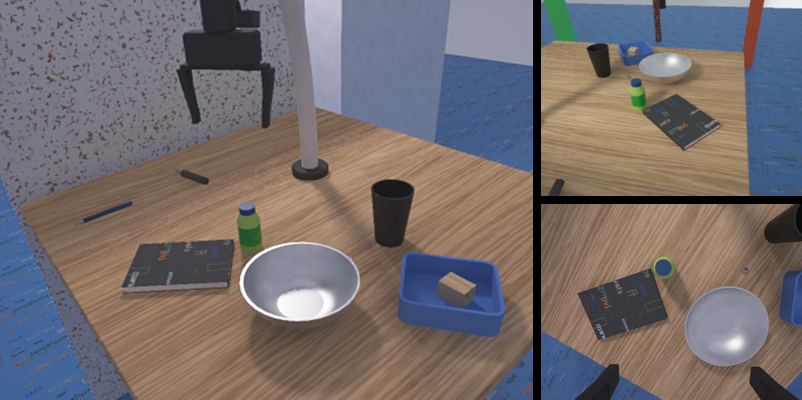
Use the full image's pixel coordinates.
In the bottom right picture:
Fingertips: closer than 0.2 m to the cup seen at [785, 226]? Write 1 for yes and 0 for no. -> 0
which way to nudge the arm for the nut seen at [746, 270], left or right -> Right.
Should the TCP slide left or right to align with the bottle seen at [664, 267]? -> Left.
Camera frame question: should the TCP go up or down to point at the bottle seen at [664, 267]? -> Up.
